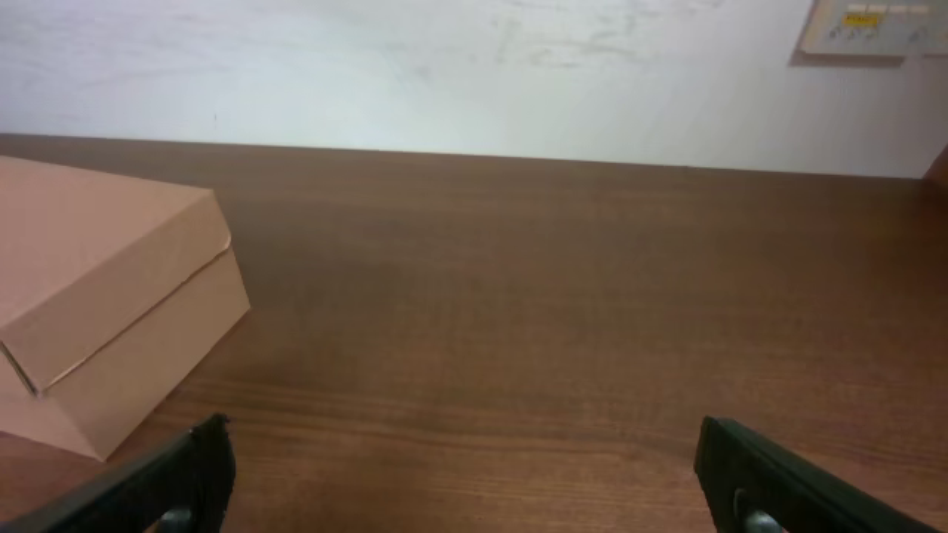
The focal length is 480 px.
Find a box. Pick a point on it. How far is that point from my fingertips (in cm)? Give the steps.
Where the fingertips would meet: pixel (468, 441), depth: about 9.5 cm
Box: pixel (123, 296), depth: about 25.1 cm
Ahead = object depth - fingertip depth = 25.1 - 9.5 = 15.6 cm
Right of the fingertips: about -18.2 cm
Down from the fingertips: about -1.8 cm
Distance = sqrt(ahead^2 + right^2 + down^2) = sqrt(15.6^2 + (-18.2)^2 + (-1.8)^2) = 24.0 cm
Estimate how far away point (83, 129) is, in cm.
61.9
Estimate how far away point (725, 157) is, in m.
0.604
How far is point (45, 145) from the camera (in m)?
0.595
